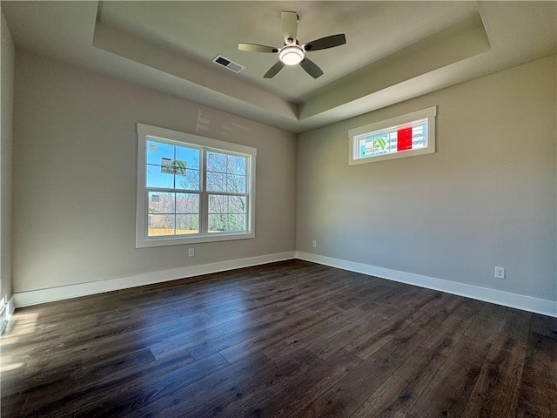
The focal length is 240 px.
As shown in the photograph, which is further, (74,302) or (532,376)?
(74,302)

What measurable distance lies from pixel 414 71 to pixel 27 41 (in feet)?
14.4

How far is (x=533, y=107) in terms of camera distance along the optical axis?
8.93 ft

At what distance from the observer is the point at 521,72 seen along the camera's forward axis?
9.15ft

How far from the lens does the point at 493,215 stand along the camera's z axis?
2973 millimetres

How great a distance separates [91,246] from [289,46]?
3.35m

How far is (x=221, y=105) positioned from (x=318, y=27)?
197cm

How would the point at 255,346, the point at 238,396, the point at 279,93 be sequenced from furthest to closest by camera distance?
the point at 279,93 > the point at 255,346 > the point at 238,396

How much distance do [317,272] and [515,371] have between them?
9.07ft

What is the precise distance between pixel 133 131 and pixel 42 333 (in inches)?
99.8

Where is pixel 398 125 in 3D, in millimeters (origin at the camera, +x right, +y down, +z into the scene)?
(1907, -1324, 3834)

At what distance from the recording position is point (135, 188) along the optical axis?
3393mm

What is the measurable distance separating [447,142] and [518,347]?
2487 millimetres

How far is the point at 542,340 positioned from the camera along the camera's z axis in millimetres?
2078

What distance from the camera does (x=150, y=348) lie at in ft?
6.24

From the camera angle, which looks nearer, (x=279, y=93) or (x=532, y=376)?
(x=532, y=376)

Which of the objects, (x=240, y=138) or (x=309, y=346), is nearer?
(x=309, y=346)

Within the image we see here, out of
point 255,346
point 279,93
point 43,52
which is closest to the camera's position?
point 255,346

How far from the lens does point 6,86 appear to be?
2336 mm

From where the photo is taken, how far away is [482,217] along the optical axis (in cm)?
305

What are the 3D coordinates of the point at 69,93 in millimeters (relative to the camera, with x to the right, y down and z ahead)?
(-2552, -1406, 2934)

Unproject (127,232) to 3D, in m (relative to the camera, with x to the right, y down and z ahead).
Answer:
(-2.10, 0.32, 3.34)

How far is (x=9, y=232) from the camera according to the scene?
250 centimetres
